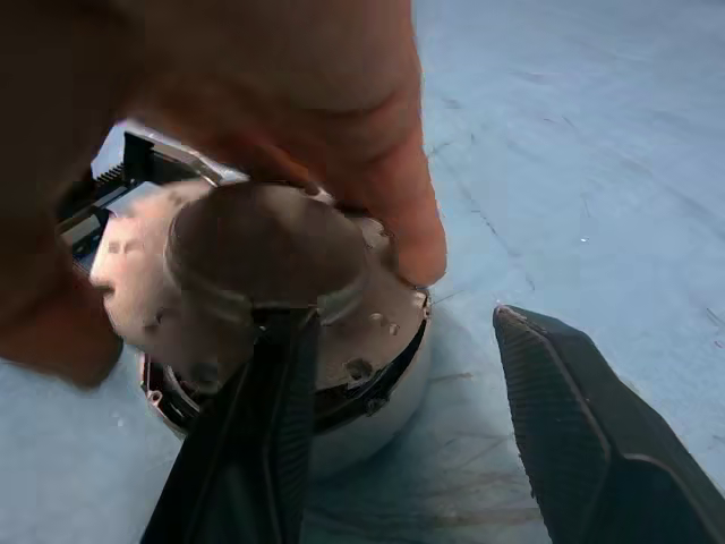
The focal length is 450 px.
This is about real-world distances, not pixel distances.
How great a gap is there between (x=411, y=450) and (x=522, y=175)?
0.515ft

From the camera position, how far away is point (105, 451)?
151 millimetres

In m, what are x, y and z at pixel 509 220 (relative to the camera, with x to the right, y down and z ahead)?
(0.071, -0.025, 0.209)

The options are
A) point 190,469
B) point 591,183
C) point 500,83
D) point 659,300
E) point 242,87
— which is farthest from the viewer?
point 500,83

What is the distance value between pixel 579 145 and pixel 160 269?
8.93 inches

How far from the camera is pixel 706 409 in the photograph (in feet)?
0.449

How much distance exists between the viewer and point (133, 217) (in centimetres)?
12.9

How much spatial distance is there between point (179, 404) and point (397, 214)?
0.265ft

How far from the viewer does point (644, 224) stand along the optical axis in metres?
0.197

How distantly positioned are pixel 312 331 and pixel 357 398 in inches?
1.27

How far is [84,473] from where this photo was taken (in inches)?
5.78

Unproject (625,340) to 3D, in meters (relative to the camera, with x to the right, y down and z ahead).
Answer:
(0.095, 0.024, 0.157)

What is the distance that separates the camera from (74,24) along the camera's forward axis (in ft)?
0.213

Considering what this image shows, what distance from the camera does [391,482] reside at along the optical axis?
5.23 inches

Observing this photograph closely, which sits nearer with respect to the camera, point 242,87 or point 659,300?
point 242,87

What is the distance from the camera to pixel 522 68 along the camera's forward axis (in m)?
0.315

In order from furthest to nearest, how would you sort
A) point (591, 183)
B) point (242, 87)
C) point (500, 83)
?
point (500, 83) → point (591, 183) → point (242, 87)

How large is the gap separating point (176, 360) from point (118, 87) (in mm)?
58

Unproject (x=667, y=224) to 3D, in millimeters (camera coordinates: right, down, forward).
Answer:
(136, -21, 195)

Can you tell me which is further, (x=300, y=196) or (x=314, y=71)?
(x=300, y=196)

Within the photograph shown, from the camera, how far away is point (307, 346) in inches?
3.51

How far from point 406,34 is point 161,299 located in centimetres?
8.2
